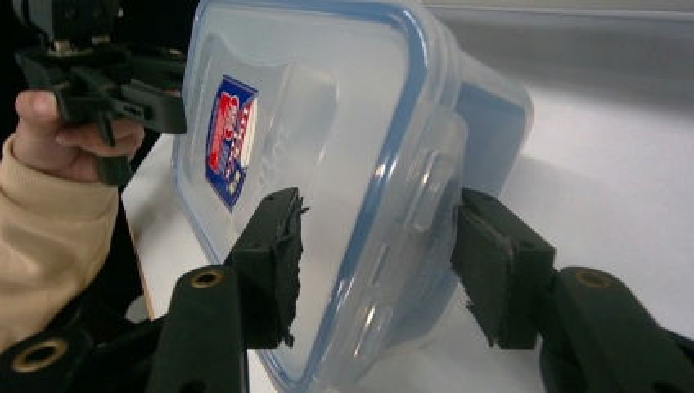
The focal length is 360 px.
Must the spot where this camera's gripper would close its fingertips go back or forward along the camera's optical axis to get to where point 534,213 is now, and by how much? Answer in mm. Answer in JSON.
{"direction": "forward", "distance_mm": 32}

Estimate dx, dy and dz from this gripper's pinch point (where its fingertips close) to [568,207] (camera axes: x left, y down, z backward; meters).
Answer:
(-0.078, -0.002, -0.025)

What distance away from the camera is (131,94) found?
0.670ft

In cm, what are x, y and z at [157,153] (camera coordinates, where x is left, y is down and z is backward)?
(24.4, -5.6, -45.8)

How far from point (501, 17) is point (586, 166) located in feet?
0.33

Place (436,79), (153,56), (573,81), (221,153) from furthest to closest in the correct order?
(153,56)
(221,153)
(573,81)
(436,79)

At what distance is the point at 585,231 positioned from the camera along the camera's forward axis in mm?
131

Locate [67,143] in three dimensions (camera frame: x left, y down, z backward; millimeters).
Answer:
(201, -38, -254)

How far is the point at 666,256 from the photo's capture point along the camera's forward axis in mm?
114

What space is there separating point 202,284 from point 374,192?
0.130 feet

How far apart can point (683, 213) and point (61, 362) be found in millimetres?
165

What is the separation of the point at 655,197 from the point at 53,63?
1.032ft

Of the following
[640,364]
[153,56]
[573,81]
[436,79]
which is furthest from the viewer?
[153,56]

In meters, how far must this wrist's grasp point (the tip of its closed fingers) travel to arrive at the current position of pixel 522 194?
0.08

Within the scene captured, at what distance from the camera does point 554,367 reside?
62mm

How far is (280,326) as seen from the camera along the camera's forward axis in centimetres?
7.3

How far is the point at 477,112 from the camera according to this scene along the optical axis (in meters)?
0.10

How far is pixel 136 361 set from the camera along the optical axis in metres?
0.06

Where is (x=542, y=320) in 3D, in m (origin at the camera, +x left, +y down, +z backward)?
(-0.037, 0.023, -0.067)

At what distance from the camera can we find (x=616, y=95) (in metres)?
0.14

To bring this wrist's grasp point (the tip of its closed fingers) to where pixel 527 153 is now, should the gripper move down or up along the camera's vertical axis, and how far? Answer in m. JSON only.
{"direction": "up", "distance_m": 0.025}

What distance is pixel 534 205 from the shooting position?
0.15 m

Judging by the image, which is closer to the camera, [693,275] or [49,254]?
[693,275]

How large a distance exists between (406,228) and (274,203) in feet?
0.11

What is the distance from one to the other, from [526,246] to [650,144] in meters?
0.10

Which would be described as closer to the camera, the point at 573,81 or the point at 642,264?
the point at 642,264

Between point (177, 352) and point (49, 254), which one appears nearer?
point (177, 352)
